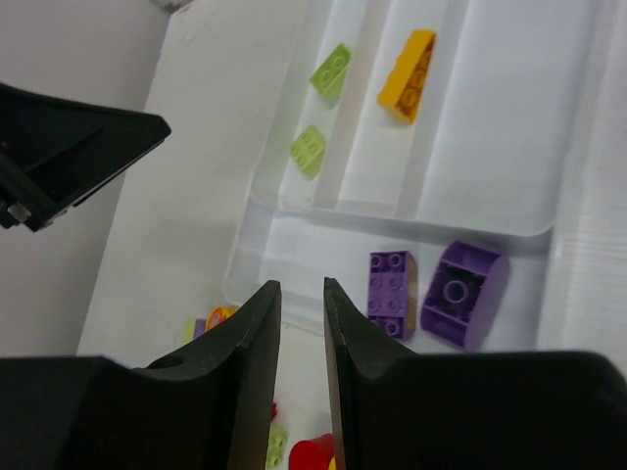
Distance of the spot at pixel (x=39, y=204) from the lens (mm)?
~193 mm

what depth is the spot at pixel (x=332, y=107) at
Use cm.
~37.9 cm

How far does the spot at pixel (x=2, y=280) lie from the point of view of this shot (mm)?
~619 mm

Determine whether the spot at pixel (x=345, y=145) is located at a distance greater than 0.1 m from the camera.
yes

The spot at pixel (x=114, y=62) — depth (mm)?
~707 mm

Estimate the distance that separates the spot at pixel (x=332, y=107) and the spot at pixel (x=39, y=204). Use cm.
~26.7 cm

